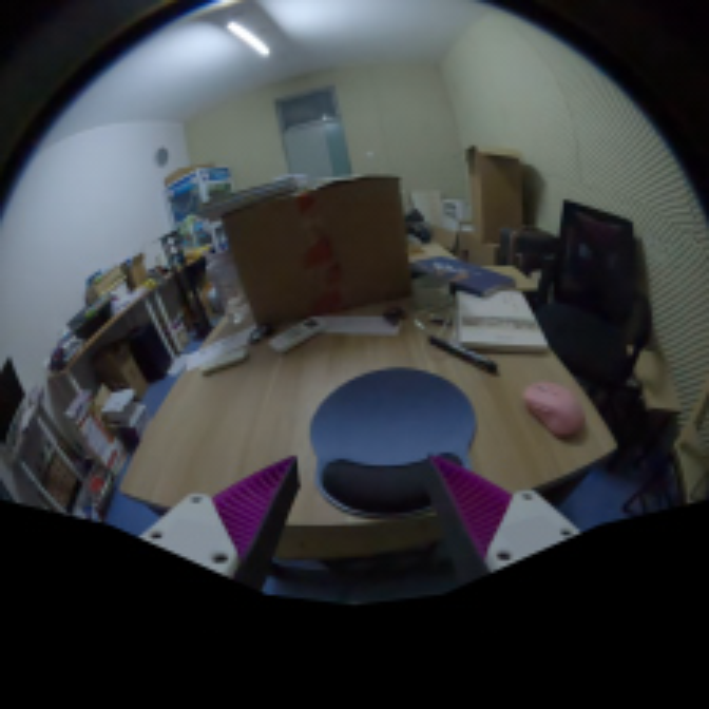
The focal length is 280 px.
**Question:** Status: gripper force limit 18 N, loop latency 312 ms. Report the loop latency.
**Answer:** 312 ms

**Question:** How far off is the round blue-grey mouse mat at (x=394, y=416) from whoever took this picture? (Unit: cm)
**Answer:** 38 cm

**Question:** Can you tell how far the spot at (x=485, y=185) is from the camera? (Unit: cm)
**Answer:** 164 cm

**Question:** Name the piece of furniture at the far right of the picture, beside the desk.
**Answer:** a black office chair

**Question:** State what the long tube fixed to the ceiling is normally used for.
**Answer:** lighting the room

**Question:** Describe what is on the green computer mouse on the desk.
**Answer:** The computer mouse on the desk is pink, not green, and nothing is on it.

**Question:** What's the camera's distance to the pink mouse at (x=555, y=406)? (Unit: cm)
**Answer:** 29 cm

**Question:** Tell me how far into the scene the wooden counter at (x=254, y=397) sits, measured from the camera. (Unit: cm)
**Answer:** 47 cm

